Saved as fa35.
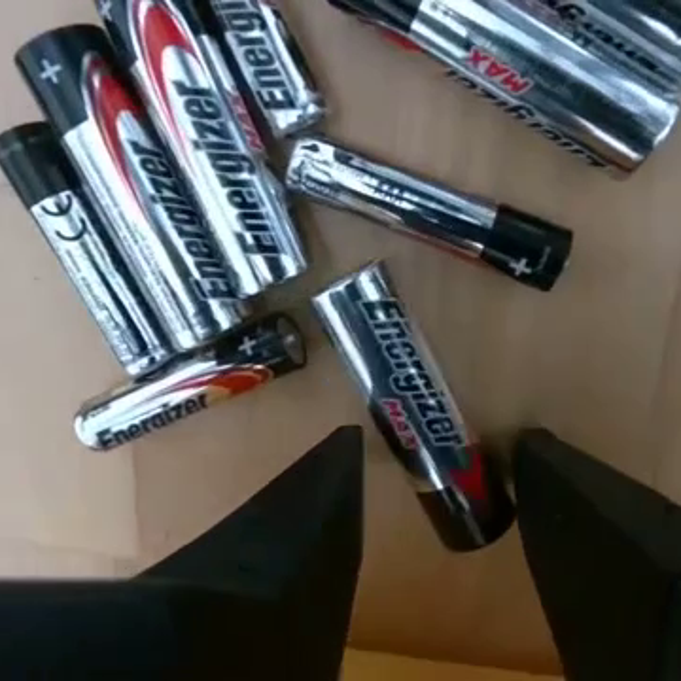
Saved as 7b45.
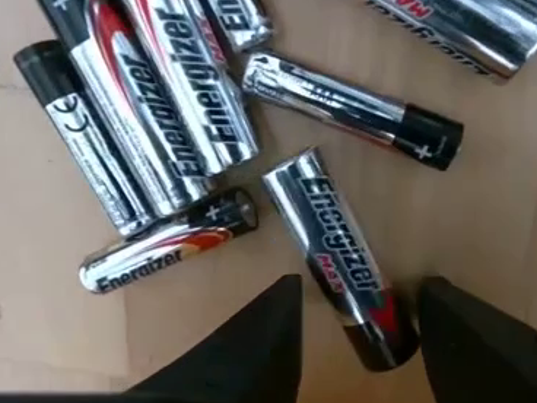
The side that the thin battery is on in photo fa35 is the left.
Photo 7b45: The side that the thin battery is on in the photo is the left.
